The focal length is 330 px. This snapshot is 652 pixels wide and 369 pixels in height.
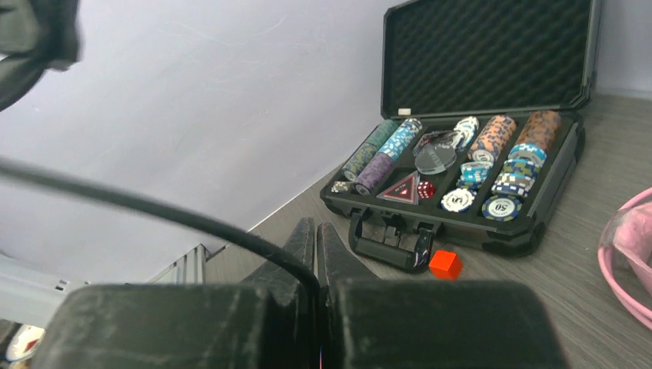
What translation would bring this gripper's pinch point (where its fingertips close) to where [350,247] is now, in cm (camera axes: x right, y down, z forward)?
(4.6, 6.9, 34.4)

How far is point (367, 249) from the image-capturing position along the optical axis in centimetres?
46.6

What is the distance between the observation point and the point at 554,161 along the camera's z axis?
0.37 metres

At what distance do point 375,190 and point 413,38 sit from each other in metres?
0.30

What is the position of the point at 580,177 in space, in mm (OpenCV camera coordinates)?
(315, -13, 401)

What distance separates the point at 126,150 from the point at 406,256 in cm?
57.2

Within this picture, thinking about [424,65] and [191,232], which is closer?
[424,65]

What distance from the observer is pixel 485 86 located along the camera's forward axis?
1.697 feet

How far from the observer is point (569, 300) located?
311 millimetres

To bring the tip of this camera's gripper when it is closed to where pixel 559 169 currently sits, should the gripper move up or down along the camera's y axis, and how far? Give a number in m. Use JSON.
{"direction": "up", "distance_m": 0.040}

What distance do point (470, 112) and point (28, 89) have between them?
1.726ft

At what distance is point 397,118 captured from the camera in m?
0.62

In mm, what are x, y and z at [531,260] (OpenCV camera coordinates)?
(227, 78, 357)

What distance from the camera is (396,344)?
0.101ft

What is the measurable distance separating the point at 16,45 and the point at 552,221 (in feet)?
1.59

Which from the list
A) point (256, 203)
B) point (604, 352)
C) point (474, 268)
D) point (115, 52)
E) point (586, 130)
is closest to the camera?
point (604, 352)

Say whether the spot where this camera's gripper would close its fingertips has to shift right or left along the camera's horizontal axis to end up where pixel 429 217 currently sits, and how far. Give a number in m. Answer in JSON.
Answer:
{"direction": "right", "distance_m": 0.135}

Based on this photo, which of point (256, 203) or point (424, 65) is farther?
point (256, 203)

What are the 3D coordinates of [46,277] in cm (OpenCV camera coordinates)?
(-34.2, 11.0, 40.8)

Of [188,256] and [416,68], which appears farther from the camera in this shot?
[188,256]

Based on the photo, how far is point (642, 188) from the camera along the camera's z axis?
0.35 meters

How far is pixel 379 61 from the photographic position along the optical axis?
74.9 cm

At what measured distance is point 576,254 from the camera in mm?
338

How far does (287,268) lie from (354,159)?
1.631 feet

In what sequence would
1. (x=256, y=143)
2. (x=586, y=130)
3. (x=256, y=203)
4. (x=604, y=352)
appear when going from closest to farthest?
(x=604, y=352)
(x=586, y=130)
(x=256, y=143)
(x=256, y=203)

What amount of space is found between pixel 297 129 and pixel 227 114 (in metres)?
0.16

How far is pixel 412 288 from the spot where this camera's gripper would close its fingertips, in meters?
0.12
